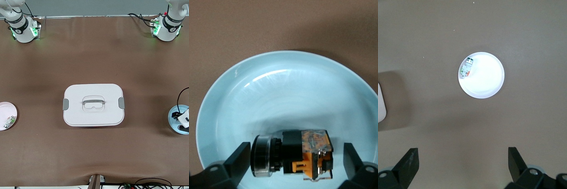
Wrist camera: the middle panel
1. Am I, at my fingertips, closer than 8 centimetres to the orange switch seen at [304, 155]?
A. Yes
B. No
A
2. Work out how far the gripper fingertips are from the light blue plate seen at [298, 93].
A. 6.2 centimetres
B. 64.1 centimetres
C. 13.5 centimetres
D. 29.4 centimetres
A
